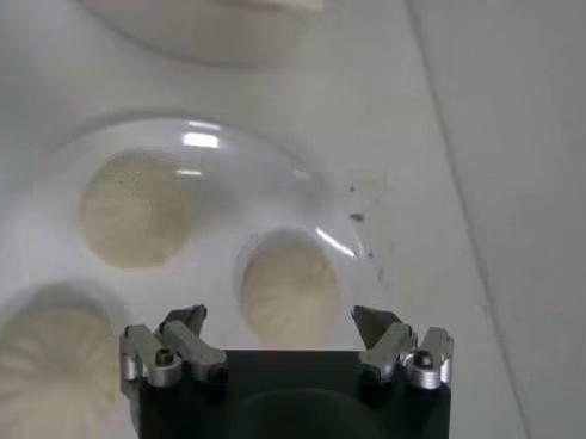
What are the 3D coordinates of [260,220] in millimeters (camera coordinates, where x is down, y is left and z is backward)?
(1, 28, -335)

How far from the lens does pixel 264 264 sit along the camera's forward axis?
1.079 ft

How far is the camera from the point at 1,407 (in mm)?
205

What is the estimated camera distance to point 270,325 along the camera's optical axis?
319 mm

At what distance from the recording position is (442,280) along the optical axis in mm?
413

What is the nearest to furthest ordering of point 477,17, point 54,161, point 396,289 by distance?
point 54,161 → point 396,289 → point 477,17

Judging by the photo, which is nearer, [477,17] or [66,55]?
[66,55]

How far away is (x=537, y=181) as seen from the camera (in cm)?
39.2

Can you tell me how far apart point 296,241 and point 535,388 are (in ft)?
0.940

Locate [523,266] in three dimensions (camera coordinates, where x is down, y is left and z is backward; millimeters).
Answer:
(47, -230, -409)

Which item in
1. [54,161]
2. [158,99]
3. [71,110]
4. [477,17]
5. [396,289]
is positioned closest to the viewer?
[54,161]

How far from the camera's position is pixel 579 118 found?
360 mm

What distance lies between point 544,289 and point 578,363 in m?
0.068

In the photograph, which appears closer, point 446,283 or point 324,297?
point 324,297

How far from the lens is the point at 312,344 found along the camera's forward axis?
332 mm

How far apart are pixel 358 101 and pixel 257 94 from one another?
11.7 cm

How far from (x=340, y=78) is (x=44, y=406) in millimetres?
382

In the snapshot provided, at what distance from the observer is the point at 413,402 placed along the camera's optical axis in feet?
0.468

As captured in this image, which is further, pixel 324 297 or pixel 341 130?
pixel 341 130

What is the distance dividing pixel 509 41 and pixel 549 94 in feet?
0.240

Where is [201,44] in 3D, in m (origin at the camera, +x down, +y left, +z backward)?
(-0.150, 0.079, -0.330)

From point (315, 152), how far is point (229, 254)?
137mm

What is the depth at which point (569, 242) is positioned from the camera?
1.215 ft
